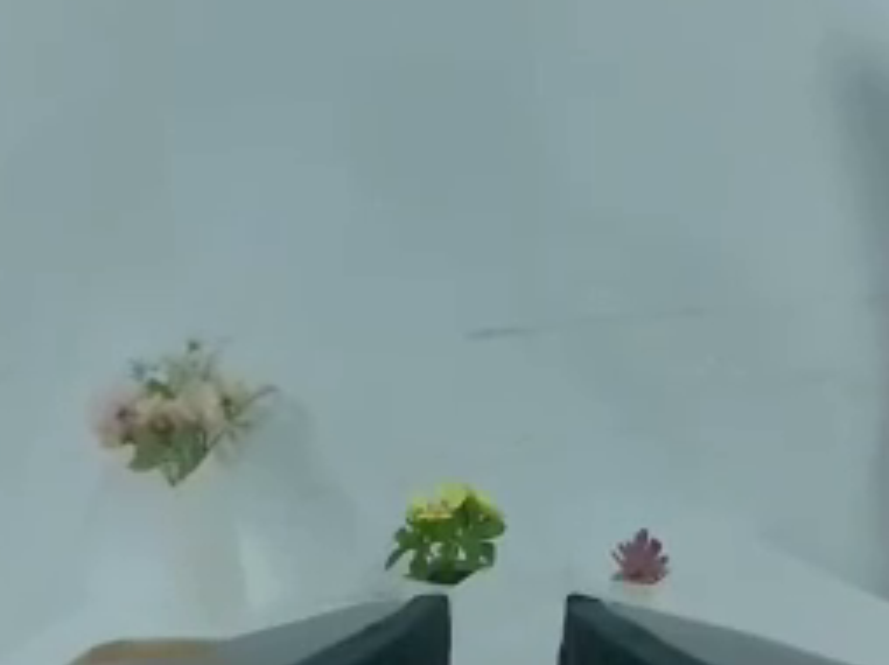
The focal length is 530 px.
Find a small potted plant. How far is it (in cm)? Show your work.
Position in the image: (453, 530)
Edges: (407, 518), (494, 555)
Size in pixels = √((494 − 407)² + (555 − 518)²) = 95 px
Real size ≈ 9.0 cm
Depth = focal length × real size ÷ size in pixels = 530 × 9.0 ÷ 95 = 50.2 cm
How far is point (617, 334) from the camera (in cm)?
67.6
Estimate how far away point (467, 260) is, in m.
0.656
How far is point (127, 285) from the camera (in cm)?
58.9
